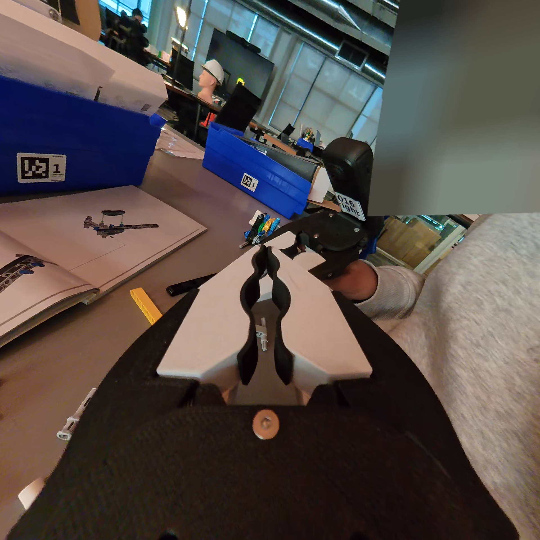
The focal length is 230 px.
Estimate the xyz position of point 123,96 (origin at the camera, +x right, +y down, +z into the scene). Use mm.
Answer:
(-157, -185, 242)

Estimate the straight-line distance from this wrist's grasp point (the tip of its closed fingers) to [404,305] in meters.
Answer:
0.21

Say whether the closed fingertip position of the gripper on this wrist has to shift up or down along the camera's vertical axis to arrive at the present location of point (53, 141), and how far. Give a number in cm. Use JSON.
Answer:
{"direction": "up", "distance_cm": 10.6}

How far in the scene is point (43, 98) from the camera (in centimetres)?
18.7

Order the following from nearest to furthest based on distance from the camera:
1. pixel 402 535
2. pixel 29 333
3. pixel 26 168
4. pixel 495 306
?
pixel 402 535 → pixel 29 333 → pixel 495 306 → pixel 26 168

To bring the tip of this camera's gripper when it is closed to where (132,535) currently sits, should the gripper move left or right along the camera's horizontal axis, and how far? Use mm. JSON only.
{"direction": "left", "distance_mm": 22}

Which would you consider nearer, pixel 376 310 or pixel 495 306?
pixel 495 306

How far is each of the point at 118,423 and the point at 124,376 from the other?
0.041 ft

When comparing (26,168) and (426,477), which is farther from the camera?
(26,168)

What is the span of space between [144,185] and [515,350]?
456 millimetres

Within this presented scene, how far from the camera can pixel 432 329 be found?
204 mm

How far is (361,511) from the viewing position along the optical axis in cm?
3.9

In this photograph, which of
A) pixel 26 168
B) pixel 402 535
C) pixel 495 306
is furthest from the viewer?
pixel 26 168

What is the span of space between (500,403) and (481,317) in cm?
5.8

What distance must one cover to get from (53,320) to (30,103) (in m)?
0.18

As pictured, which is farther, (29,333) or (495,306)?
(495,306)

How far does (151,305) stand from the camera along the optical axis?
187 mm

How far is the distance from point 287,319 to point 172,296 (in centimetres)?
16.3

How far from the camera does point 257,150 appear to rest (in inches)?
20.35

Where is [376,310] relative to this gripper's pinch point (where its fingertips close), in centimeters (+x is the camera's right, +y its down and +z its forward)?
(13.0, 6.4, 12.3)

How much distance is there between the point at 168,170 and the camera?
1.476 ft

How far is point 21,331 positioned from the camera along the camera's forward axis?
0.13 m

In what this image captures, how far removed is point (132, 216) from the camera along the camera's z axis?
0.28 metres

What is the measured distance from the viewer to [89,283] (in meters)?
0.18

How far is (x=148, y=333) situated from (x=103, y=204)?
0.26m

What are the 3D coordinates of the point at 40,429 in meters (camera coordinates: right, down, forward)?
(-0.113, 0.079, 0.112)

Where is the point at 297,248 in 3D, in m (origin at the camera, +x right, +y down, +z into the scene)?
(0.034, -0.026, 0.273)
